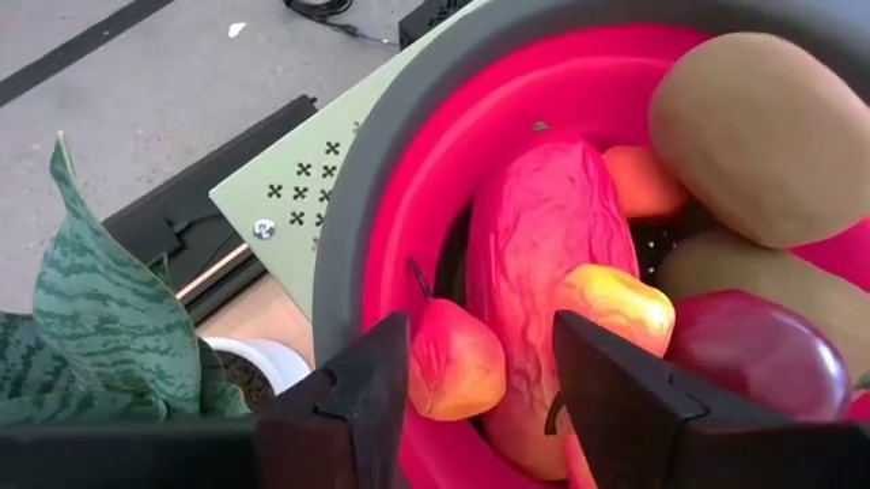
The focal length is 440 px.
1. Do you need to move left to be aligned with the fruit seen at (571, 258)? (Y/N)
N
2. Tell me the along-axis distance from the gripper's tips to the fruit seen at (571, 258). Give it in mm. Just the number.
28
